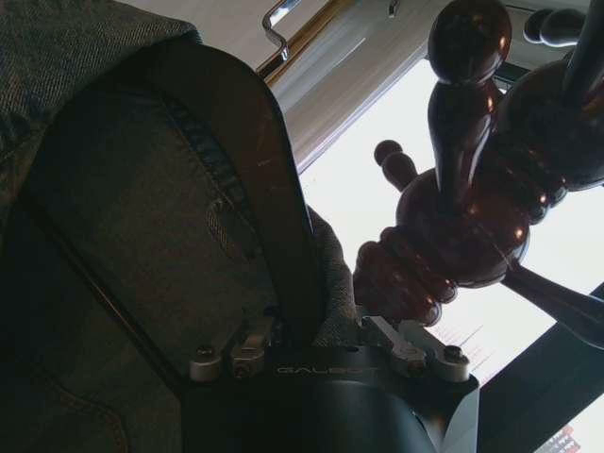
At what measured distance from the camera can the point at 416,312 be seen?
24.1 centimetres

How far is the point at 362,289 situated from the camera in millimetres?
260

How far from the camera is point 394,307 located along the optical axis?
9.56 inches

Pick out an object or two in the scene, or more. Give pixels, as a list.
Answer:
- black clothes hanger (275,170)

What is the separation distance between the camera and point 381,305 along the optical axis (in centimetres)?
24.7
